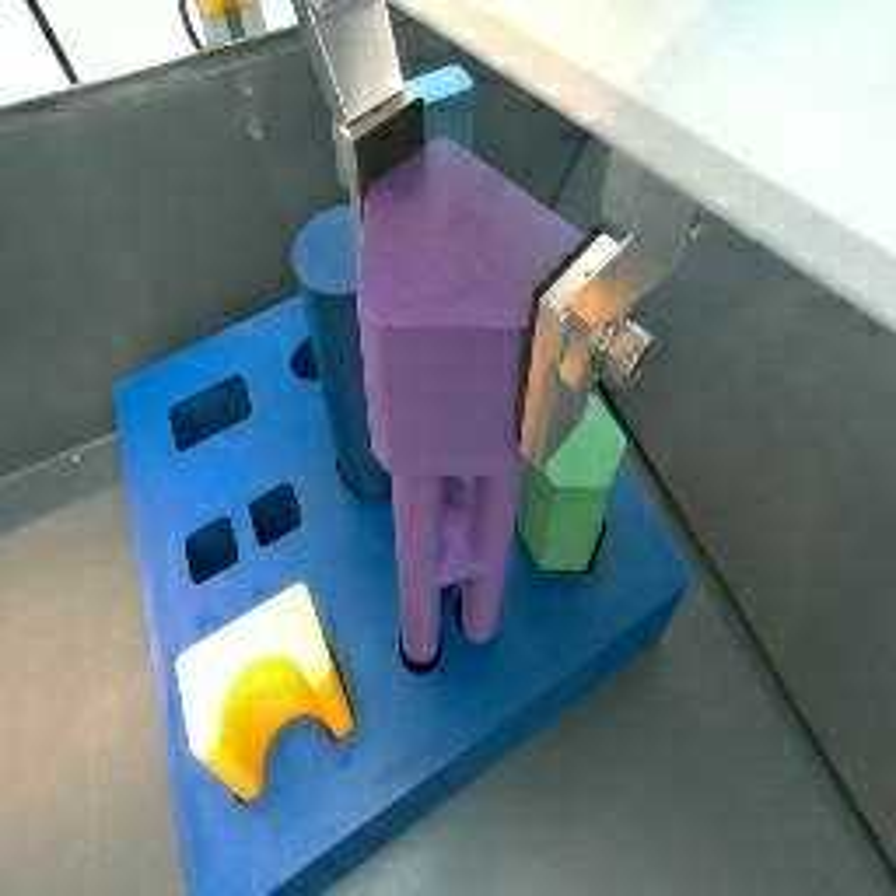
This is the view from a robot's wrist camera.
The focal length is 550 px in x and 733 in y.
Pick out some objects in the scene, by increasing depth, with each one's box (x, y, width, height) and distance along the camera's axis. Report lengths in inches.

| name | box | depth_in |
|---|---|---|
| yellow arch block | [175, 584, 179, 218] | 7.6 |
| blue cylinder | [294, 206, 98, 291] | 8.2 |
| green hexagonal block | [518, 396, 108, 178] | 8.7 |
| light blue block | [406, 66, 66, 84] | 10.2 |
| blue board with holes | [116, 301, 570, 595] | 11.0 |

